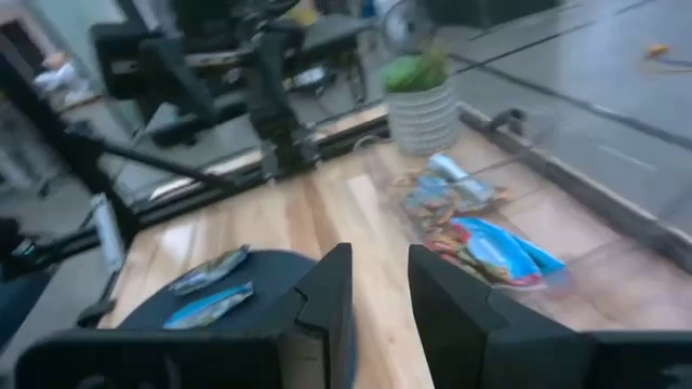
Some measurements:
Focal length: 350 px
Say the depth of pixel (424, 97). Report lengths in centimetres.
60.4 cm.
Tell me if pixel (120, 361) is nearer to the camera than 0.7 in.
No.
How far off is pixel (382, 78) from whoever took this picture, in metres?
0.649 m.
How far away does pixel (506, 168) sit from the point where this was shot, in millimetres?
574 mm.
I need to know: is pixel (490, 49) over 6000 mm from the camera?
No.
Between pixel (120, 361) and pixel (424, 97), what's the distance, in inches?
24.4 in.
